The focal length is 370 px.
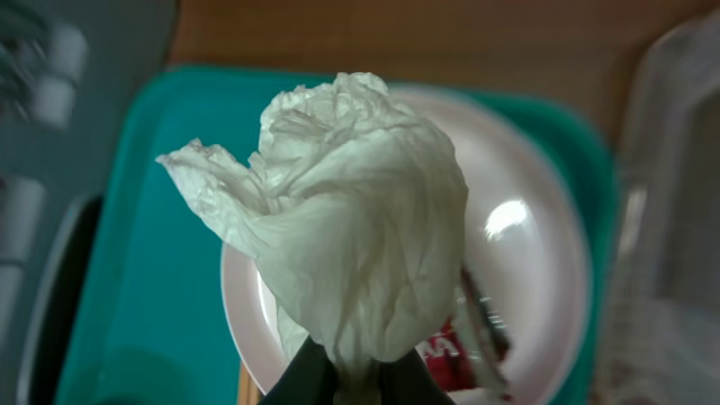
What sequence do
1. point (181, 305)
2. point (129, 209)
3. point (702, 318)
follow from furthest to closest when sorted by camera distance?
point (129, 209), point (181, 305), point (702, 318)

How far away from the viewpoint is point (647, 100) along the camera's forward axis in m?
0.17

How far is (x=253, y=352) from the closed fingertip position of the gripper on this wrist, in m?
0.12

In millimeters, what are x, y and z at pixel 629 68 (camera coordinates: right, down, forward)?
(136, -66, 180)

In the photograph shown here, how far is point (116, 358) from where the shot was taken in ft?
0.81

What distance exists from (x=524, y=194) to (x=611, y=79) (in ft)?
0.25

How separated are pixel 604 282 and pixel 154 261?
260mm

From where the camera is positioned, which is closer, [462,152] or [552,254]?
[552,254]

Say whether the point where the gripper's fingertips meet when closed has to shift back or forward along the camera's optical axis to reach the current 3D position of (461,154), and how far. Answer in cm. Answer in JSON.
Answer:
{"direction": "forward", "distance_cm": 9.3}

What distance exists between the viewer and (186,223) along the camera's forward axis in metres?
0.24

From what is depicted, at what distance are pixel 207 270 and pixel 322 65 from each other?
0.15 m

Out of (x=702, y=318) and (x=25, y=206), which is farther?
(x=25, y=206)

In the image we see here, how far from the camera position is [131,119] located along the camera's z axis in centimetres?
25.4

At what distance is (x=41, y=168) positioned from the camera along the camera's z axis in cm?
22.1

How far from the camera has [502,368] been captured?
0.17m

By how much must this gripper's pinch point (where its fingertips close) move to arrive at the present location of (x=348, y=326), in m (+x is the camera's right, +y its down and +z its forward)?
(-0.001, -0.010, -0.023)

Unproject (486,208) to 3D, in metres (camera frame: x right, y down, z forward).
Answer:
(0.065, 0.004, 0.183)

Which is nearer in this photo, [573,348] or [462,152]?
[573,348]

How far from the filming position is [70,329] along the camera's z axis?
0.25 metres

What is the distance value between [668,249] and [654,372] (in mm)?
58

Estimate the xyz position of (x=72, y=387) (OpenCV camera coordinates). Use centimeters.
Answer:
(-19.4, 12.7, 24.6)

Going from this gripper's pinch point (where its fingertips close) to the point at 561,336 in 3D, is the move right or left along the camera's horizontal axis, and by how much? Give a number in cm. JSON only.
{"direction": "right", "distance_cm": 9.0}

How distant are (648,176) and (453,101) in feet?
0.29

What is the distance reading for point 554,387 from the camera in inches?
6.07

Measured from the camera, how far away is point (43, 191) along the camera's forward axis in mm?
224

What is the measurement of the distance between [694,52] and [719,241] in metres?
0.08

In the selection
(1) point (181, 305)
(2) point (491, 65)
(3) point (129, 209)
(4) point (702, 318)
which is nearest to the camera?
(4) point (702, 318)
